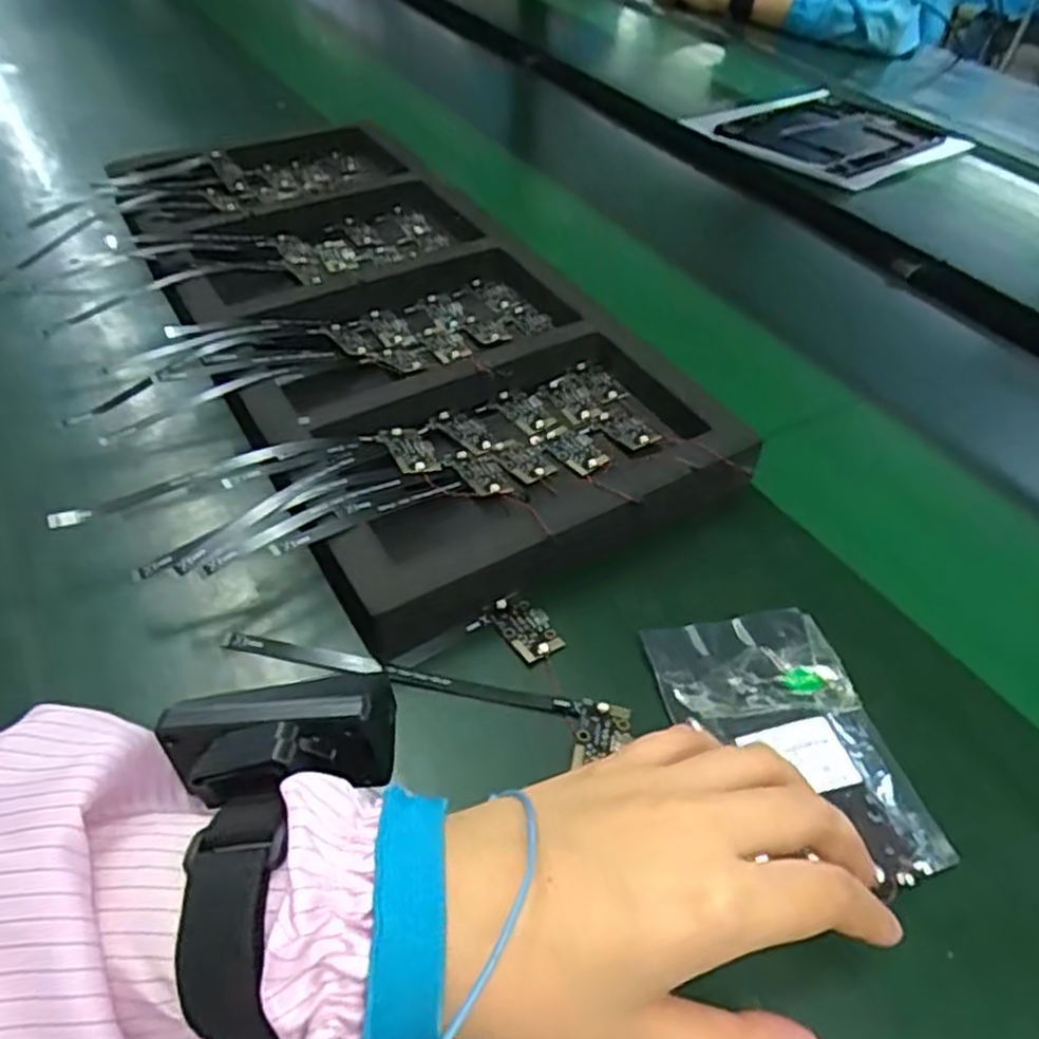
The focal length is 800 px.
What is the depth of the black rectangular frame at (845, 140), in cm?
92.6
